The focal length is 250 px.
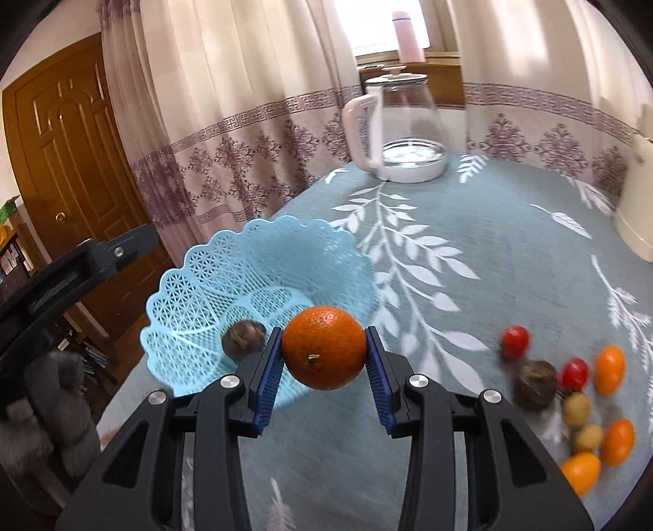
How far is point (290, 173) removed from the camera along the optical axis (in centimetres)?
76.1

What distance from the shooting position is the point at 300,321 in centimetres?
10.6

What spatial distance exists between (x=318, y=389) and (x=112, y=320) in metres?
1.901

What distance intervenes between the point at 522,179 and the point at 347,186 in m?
0.335

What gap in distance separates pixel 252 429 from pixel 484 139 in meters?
0.603

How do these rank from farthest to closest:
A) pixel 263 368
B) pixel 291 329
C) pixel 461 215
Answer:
1. pixel 461 215
2. pixel 291 329
3. pixel 263 368

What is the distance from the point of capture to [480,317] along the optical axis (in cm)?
19.1

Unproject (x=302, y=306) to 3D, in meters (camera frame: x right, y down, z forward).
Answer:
(-0.022, 0.037, 0.249)

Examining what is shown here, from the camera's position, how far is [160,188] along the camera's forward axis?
1121mm

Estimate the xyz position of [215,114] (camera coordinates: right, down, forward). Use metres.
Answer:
(-0.422, -0.599, 0.770)

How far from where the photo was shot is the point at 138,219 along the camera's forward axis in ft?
4.319

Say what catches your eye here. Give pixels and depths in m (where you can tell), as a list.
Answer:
- light blue lattice basket (212, 278): 0.267 m
- glass kettle (403, 130)

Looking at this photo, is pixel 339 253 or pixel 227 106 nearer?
pixel 339 253

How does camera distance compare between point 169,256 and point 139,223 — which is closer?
point 139,223

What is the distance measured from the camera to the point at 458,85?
0.394 meters

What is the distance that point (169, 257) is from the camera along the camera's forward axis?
157.2 centimetres

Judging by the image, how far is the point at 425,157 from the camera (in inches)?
15.44

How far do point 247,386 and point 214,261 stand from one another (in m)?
0.226
